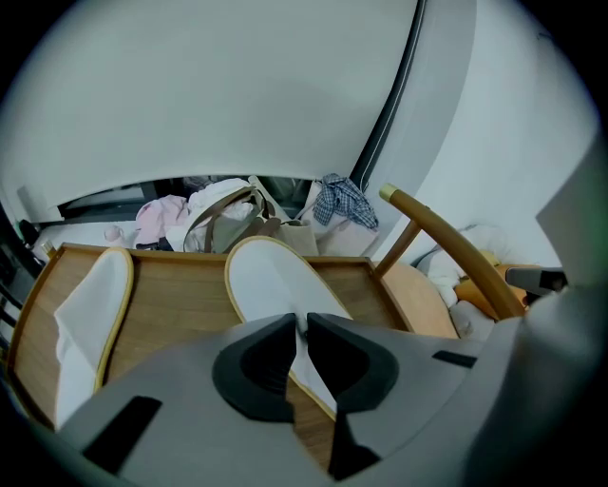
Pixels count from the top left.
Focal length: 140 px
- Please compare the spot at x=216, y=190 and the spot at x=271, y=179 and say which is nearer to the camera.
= spot at x=216, y=190
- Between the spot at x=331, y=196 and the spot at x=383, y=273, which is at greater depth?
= spot at x=331, y=196
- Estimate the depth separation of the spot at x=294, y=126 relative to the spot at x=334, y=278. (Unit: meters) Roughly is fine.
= 0.19
